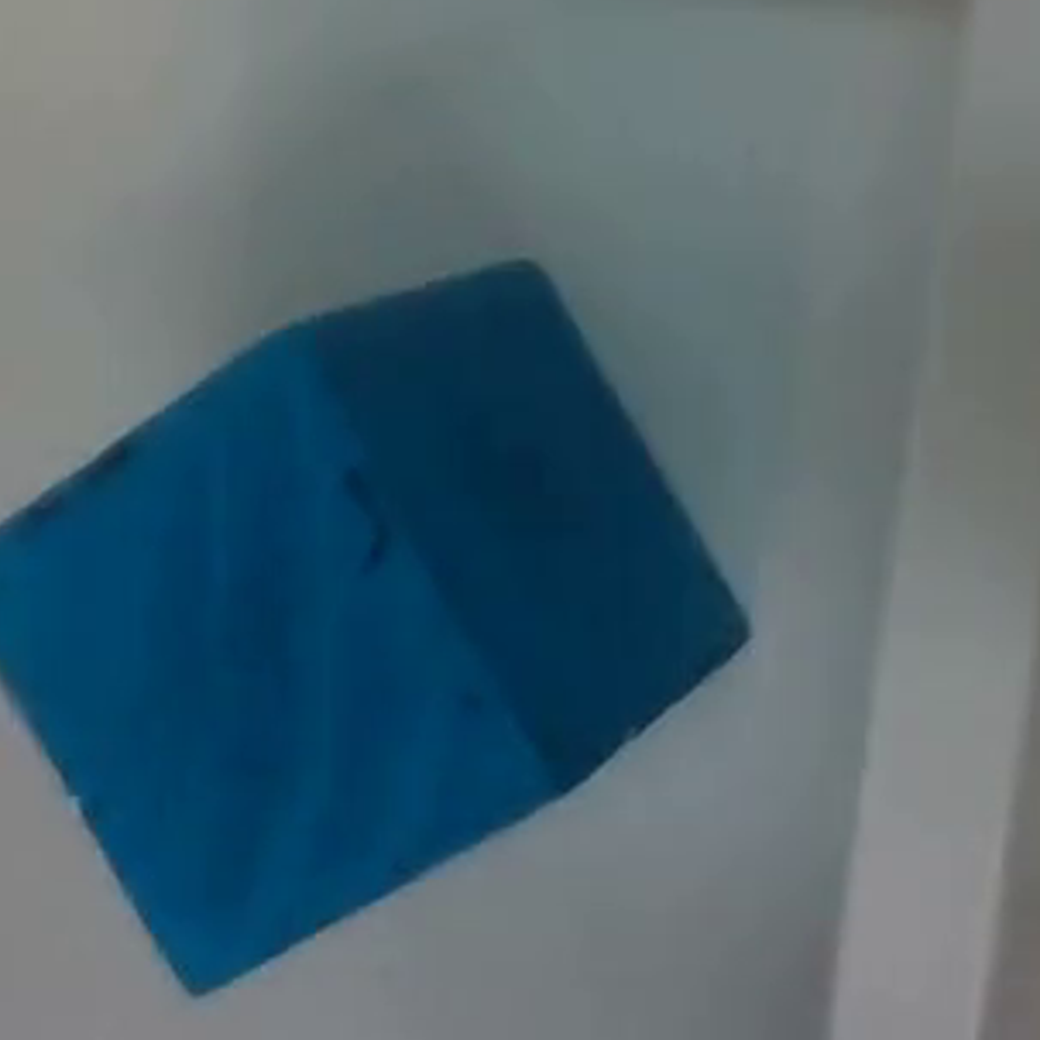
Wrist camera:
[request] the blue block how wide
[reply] 0.049 meters
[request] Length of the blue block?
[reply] 0.072 meters
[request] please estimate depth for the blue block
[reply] 0.192 meters
